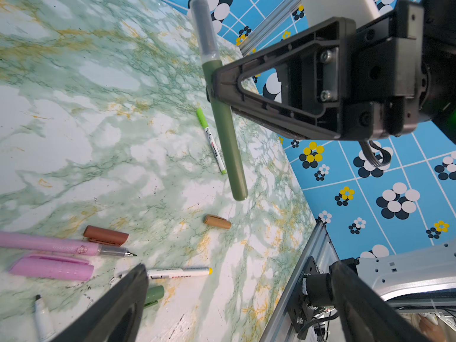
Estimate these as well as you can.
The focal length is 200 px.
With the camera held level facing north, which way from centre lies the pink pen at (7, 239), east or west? west
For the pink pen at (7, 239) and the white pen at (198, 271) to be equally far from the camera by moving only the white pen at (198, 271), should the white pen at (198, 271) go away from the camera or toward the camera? toward the camera
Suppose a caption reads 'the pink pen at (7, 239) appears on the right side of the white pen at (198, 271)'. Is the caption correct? no
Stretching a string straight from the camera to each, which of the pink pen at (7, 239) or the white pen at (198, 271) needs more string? the white pen
